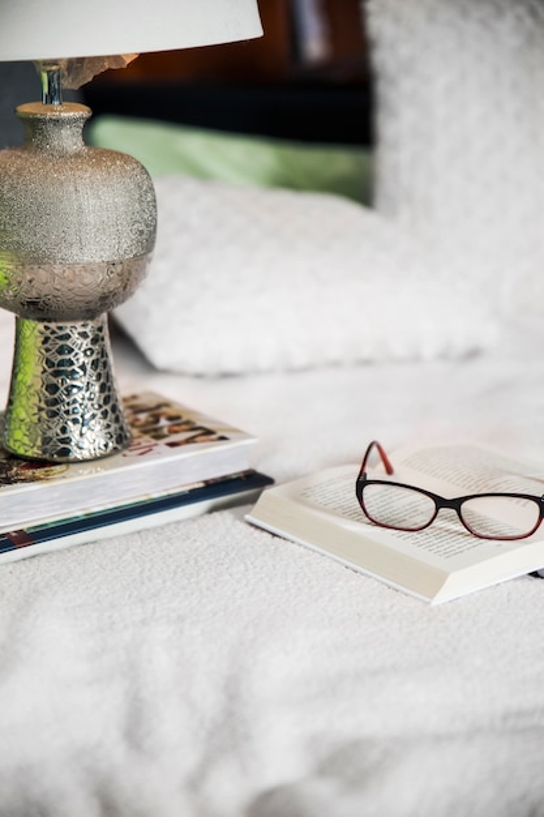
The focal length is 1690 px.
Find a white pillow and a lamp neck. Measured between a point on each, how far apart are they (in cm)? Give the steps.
White pillow: pixel (291, 286), depth ≈ 164.8 cm
Lamp neck: pixel (54, 125), depth ≈ 122.1 cm
Gap in the image plane ≈ 19.6 cm
Depth gap = 164.8 - 122.1 = 42.7 cm
Straight-line distance = √(gap in the image plane² + depth gap²) = √(19.6² + 42.7²) = 47.0 cm
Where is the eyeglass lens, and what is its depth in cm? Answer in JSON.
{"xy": [500, 516], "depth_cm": 120.8}
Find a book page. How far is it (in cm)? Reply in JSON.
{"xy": [412, 544], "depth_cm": 116.3}
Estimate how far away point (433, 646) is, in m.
1.083
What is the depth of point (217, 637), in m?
1.096
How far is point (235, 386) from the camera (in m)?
1.603
